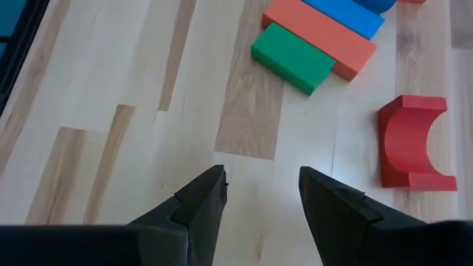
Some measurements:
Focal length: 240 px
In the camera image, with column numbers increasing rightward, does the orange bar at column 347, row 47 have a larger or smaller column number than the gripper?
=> larger
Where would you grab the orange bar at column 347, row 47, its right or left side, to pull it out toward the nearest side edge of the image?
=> right
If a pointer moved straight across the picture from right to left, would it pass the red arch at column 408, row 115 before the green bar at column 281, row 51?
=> yes
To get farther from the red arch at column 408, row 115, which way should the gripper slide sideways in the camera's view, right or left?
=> left
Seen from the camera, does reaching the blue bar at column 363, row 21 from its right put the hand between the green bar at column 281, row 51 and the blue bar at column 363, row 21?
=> no
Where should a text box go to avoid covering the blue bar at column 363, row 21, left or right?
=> left
